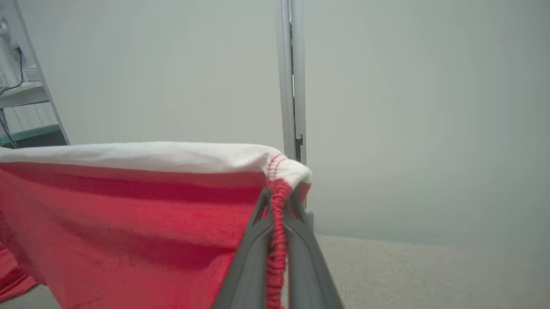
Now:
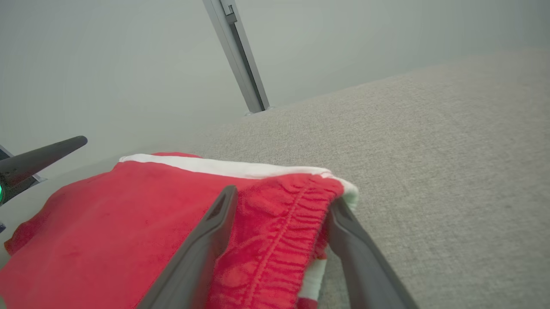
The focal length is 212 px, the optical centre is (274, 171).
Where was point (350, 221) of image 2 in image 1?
on the gripper
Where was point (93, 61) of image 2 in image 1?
[184, 134]
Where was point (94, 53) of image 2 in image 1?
[187, 130]
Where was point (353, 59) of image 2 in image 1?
[390, 197]
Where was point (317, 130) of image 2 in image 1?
[354, 299]
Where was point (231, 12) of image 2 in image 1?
[300, 138]
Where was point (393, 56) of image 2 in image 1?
[425, 205]
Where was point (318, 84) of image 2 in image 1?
[354, 206]
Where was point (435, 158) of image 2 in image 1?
out of view
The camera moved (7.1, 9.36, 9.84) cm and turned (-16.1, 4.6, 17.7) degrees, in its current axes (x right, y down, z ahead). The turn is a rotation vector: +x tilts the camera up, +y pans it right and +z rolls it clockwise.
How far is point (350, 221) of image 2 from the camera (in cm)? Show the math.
In image 1: it moves with the camera, so can't triangulate
Estimated depth: about 8.1 cm
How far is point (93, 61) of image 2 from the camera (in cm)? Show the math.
In image 1: (184, 134)
Lens distortion: too large to triangulate
Estimated depth: about 57.5 cm
